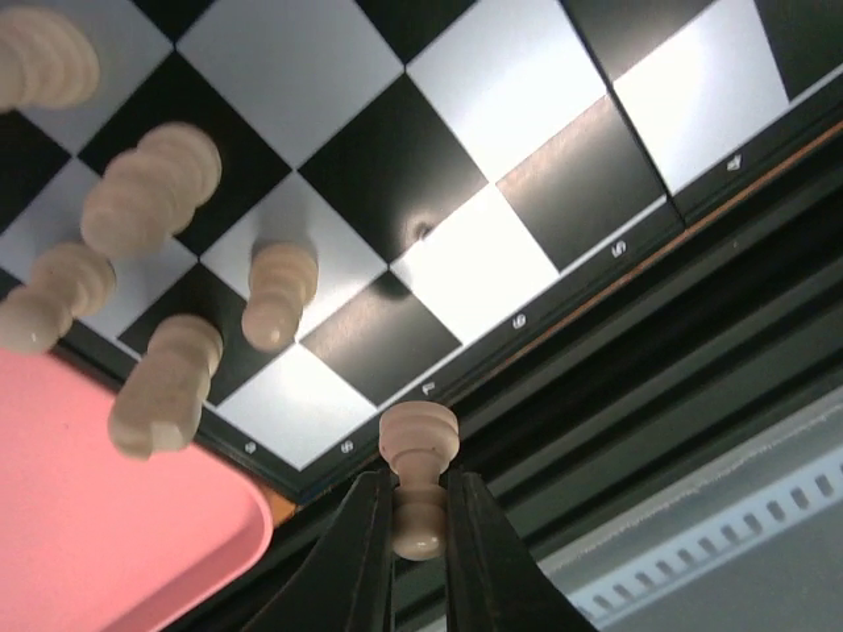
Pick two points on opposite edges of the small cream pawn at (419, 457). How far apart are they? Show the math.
Physical size ≈ 3.0 cm
Edges: (419, 402), (419, 560)
Size in pixels = 560 - 402 = 158 px
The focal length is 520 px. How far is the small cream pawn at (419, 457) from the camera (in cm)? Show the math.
Depth = focal length × physical size / size in pixels = 520 × 3.0 / 158 = 9.9 cm
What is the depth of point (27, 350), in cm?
9.7
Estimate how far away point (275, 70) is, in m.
0.102
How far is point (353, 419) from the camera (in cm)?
15.0
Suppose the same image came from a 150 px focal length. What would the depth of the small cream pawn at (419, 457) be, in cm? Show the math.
Depth = focal length × physical size / size in pixels = 150 × 3.0 / 158 = 2.8 cm
